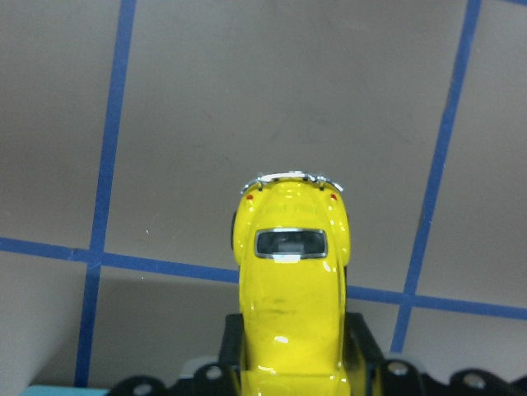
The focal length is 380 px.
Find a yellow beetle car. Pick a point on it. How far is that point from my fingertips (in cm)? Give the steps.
Where the fingertips would meet: pixel (294, 338), depth: about 16.0 cm
Yellow beetle car: pixel (291, 239), depth: about 13.9 cm
Forward = object depth - fingertip depth = 13.9 - 16.0 = -2.1 cm
Right of the fingertips: about -0.2 cm
Down from the fingertips: about -4.4 cm
Straight-line distance = sqrt(forward^2 + right^2 + down^2) = sqrt((-2.1)^2 + (-0.2)^2 + (-4.4)^2) = 4.9 cm
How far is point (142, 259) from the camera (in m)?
0.28
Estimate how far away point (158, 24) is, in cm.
25.8
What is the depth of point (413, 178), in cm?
28.3
